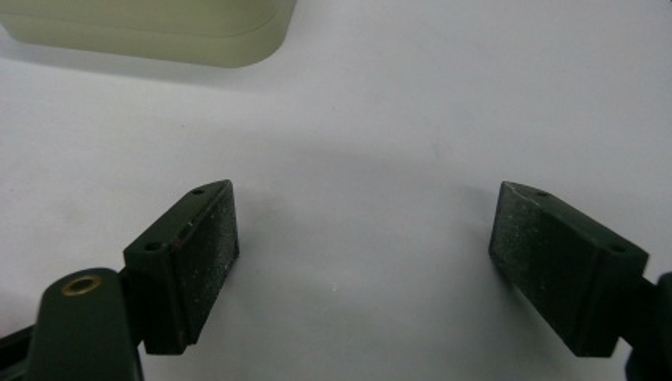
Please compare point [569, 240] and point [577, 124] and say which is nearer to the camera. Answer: Point [569, 240]
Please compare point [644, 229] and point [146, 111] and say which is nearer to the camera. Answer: Point [644, 229]
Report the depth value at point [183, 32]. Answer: About 125 millimeters
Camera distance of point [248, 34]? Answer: About 126 millimeters
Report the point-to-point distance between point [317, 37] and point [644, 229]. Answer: About 133 millimeters
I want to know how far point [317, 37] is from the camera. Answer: About 144 millimeters
